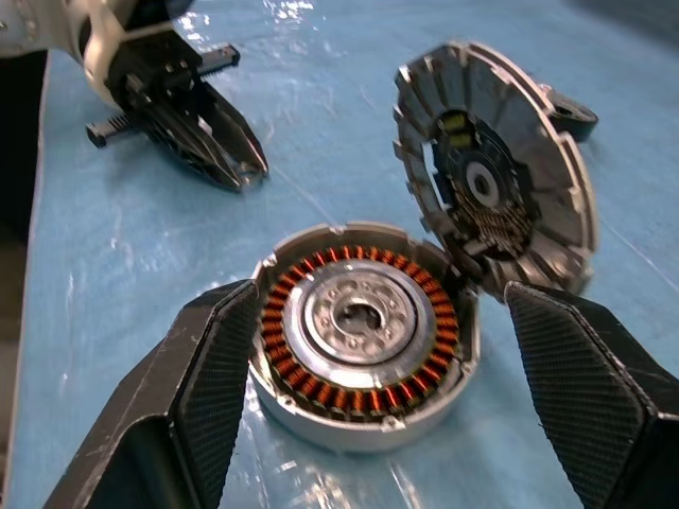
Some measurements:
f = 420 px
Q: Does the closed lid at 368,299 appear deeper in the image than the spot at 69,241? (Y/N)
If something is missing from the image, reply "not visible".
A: not visible
Q: Which one is closer to the lens, the spot at 524,238 or the spot at 214,398, in this image? Tell me briefly.
A: That would be the spot at 214,398.
